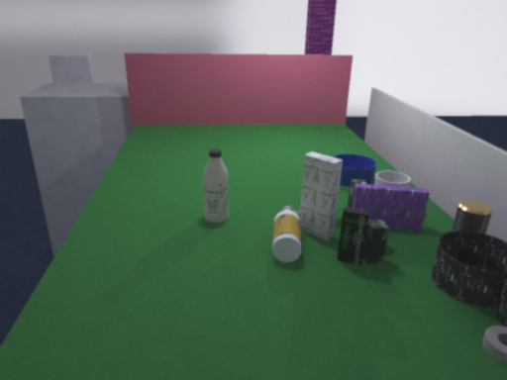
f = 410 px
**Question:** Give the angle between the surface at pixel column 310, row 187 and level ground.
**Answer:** Approx. 90°.

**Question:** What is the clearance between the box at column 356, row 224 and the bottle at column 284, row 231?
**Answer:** Approx. 8.0 cm.

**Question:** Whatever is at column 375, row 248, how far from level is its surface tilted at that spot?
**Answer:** Approx. 90°.

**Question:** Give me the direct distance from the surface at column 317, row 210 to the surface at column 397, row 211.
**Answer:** Approx. 21.2 cm.

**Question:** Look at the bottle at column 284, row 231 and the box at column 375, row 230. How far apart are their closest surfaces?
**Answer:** Approx. 13.5 cm.

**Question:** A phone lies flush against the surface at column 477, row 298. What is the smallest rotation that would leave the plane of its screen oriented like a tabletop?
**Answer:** Approx. 89°.

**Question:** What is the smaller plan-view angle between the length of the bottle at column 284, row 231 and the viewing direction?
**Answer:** Approx. 4°.

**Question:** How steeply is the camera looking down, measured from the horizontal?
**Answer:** Approx. 24°.

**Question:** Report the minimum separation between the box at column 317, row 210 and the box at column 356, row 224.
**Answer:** Approx. 6.6 cm.

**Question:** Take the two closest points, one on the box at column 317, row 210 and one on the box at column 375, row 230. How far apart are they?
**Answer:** Approx. 8.9 cm.

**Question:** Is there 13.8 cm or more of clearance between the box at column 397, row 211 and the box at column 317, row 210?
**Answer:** No.

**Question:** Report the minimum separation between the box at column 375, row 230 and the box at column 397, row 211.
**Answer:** Approx. 13.2 cm.

